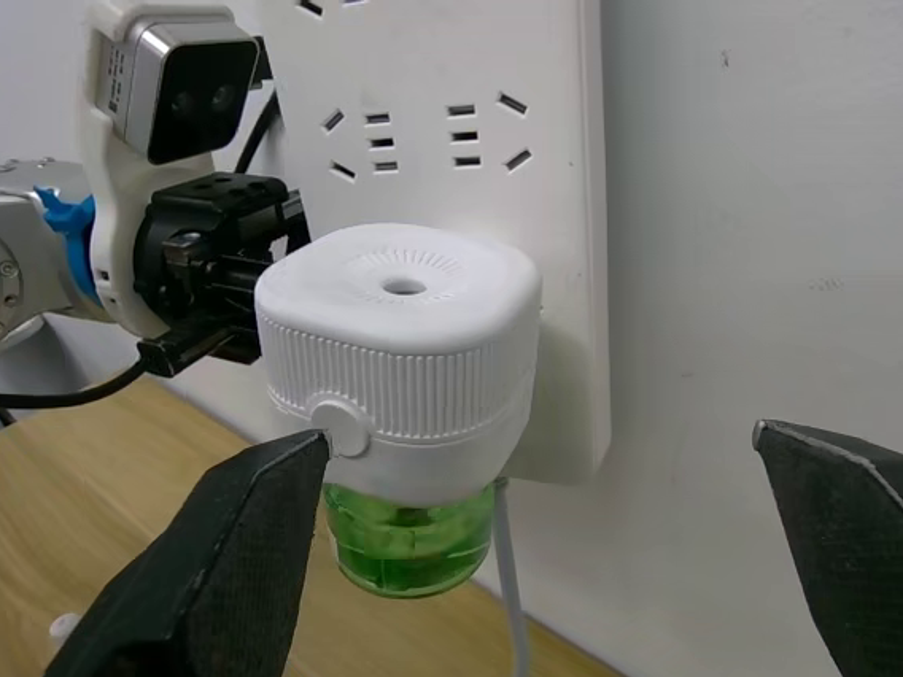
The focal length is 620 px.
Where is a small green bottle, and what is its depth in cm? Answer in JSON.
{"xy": [398, 552], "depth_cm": 15.9}
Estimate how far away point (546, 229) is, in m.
0.17
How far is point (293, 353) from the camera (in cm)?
12.6
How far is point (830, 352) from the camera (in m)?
0.18
